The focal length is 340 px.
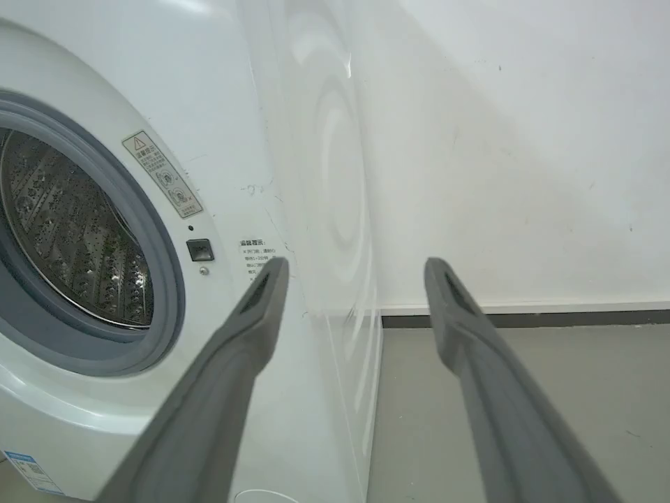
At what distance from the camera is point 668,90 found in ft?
1.93

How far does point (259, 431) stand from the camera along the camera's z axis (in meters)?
0.40

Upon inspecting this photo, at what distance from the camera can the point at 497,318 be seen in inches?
33.43

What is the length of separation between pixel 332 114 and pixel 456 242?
1.576ft

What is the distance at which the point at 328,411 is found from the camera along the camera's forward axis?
368 mm

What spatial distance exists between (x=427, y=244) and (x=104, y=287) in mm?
662

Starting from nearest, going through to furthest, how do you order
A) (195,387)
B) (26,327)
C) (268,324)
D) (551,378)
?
(195,387), (268,324), (26,327), (551,378)

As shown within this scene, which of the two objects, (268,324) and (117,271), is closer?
(268,324)

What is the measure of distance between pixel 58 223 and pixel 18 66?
367mm

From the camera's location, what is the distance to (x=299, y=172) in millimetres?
309

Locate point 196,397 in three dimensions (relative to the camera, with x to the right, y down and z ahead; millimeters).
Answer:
(-26, 27, 65)

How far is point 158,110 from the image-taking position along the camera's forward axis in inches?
10.23

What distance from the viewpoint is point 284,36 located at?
287mm

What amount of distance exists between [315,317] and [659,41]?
78.4 centimetres

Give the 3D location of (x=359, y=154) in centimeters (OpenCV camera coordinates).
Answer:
(4.7, -19.1, 67.2)

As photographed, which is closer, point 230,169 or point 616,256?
point 230,169

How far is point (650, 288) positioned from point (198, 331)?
0.96 meters

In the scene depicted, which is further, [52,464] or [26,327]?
[52,464]

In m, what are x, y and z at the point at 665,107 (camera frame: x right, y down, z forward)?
(0.633, -0.276, 0.602)

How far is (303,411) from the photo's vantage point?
370 millimetres

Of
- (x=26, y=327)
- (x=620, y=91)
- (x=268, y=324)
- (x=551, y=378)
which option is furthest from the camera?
(x=551, y=378)

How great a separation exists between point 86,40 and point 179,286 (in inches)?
8.75

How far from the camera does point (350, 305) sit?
1.675 ft
